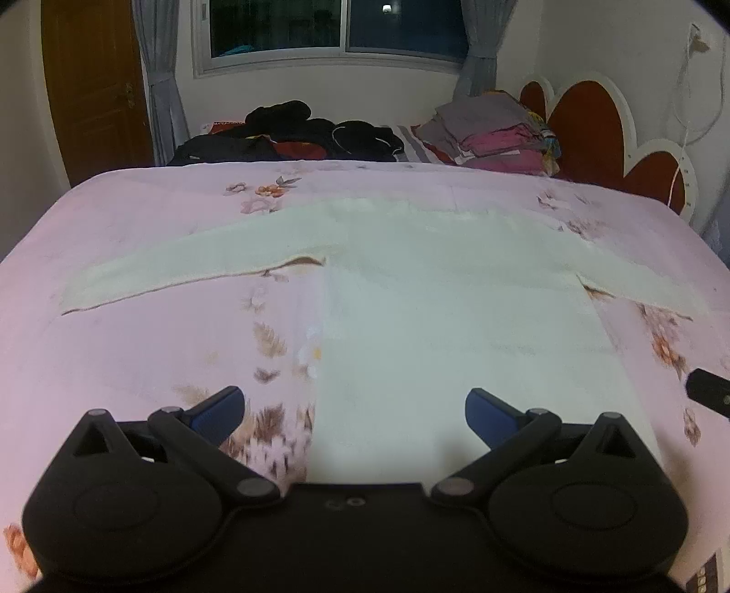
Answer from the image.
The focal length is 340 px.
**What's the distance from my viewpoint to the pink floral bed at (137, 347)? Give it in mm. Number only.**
313

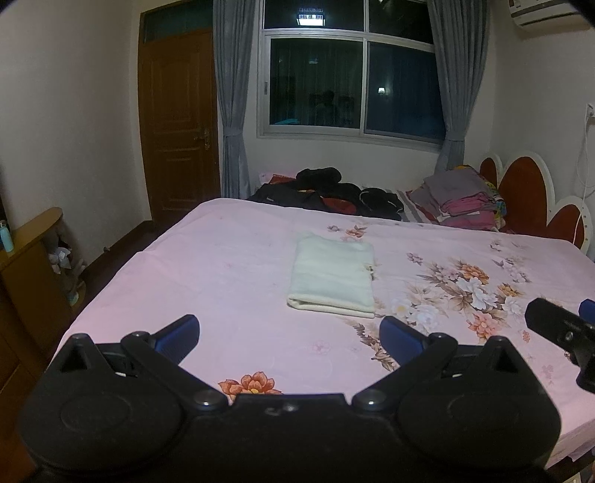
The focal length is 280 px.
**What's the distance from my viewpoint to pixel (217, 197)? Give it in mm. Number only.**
2363

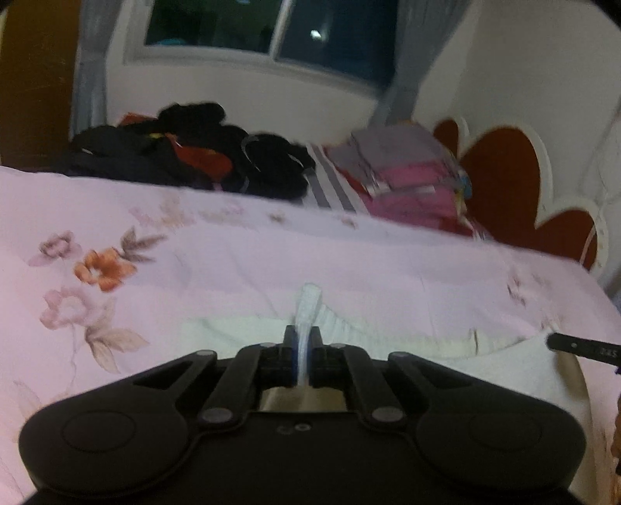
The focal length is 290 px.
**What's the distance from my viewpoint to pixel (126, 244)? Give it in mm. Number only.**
238

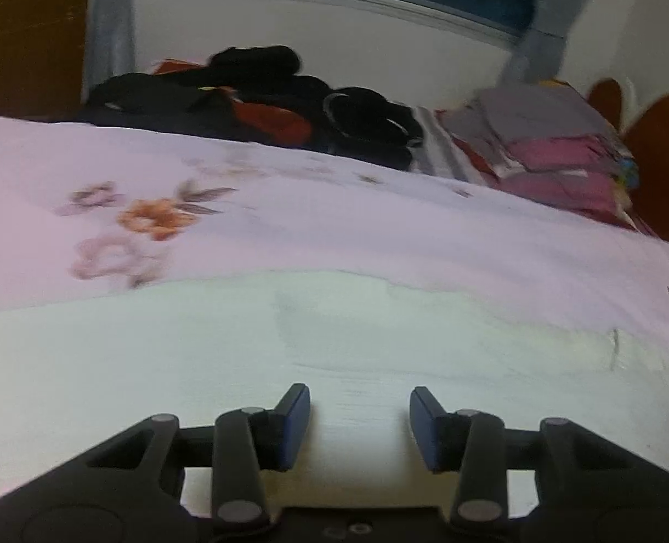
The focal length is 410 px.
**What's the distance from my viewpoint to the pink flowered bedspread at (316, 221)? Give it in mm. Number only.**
316

